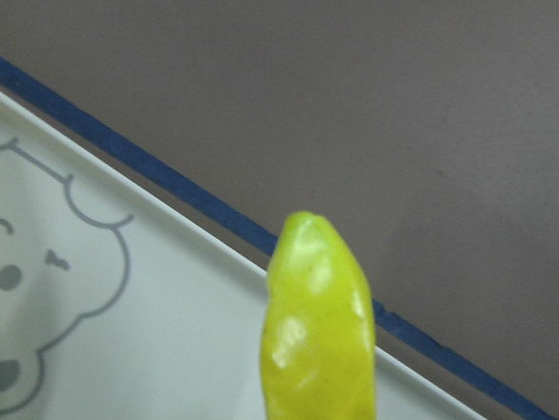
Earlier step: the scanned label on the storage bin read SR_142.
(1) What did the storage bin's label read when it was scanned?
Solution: The storage bin's label read SR_142.
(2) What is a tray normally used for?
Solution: A tray is normally used for holding or carrying food and other small items.
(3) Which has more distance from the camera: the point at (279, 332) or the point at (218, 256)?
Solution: The point at (218, 256) is farther.
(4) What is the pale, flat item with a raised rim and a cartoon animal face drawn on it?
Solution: A white tray or plate
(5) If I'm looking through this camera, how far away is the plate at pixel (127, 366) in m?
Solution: Around 0.188 m.
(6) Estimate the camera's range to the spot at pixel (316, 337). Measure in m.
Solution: Estimated at 0.132 m.
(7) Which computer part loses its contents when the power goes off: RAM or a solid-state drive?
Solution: RAM
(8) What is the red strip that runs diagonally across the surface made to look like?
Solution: The diagonal strip is blue, not red, and it looks like a plain straight line.
